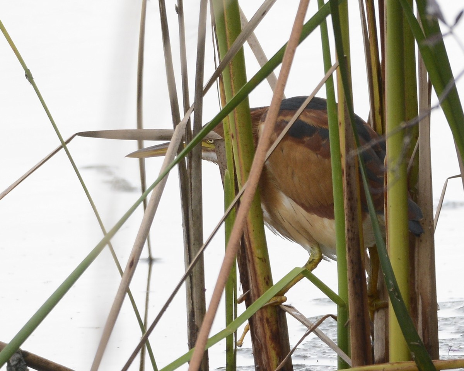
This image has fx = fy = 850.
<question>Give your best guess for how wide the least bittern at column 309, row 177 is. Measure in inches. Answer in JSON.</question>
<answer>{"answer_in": 3.7}</answer>
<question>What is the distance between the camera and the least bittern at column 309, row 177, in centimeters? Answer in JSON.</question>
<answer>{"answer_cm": 57.0}</answer>
